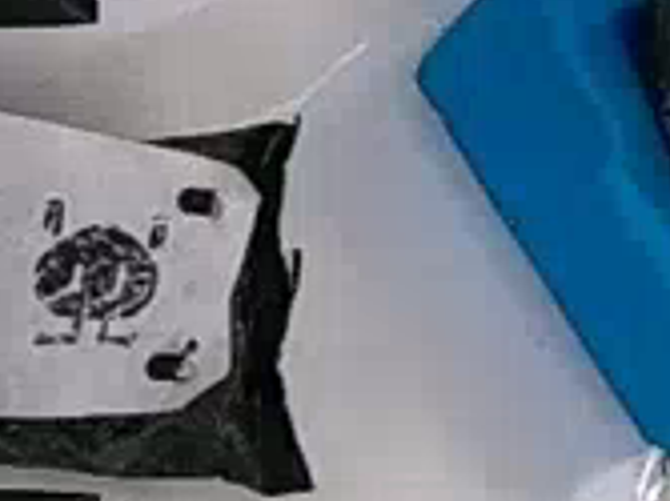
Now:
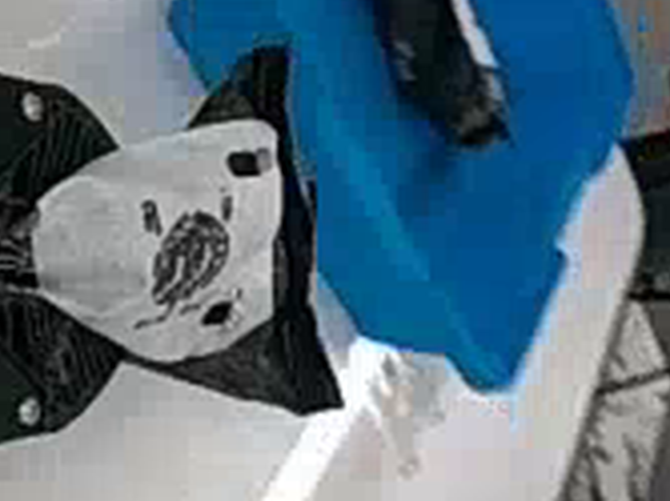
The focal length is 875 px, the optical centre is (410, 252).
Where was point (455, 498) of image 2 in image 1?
out of view
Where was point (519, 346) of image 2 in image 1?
out of view
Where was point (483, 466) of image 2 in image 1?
out of view
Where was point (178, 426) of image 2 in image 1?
out of view
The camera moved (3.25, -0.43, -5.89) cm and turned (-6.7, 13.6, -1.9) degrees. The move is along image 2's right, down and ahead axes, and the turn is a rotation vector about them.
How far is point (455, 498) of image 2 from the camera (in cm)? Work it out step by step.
Same point in image 1: out of view, so can't triangulate
Depth by eye: about 48.5 cm
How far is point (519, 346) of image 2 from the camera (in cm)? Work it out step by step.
Same point in image 1: out of view, so can't triangulate
Depth by eye: about 41.6 cm
